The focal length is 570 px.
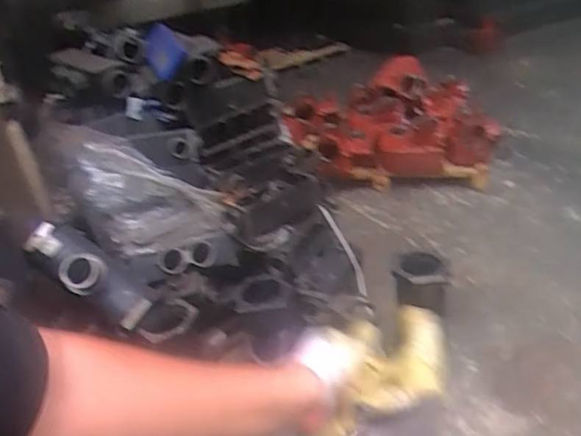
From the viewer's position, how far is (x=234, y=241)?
1897mm

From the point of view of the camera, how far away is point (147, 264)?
5.776 ft

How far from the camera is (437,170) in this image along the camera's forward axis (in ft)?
9.070

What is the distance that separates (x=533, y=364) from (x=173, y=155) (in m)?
1.364

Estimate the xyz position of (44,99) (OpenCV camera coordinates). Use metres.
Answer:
(-0.843, -0.407, 1.944)

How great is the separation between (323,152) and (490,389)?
1288 millimetres

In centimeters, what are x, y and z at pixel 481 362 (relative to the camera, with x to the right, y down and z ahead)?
(64.7, 49.0, 192.4)

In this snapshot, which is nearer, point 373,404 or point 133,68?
point 373,404

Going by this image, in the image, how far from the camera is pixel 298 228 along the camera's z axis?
6.562 ft

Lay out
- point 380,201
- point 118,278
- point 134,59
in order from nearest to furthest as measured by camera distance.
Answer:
1. point 118,278
2. point 134,59
3. point 380,201

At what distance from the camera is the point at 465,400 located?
5.815 ft

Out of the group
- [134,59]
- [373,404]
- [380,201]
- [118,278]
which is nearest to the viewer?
[373,404]

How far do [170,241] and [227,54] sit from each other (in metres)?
0.611

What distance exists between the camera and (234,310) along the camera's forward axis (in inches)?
65.72

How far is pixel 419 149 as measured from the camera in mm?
2707

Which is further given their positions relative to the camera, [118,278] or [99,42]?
[99,42]

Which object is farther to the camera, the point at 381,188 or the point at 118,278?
the point at 381,188

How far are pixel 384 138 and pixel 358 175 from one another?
21.9 cm

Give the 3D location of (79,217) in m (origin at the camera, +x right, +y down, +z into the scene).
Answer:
(-0.693, -0.001, 1.859)

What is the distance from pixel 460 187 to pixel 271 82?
4.190 feet

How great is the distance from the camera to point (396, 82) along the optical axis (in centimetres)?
281.2

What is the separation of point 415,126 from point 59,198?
5.438 feet

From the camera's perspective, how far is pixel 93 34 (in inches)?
73.56
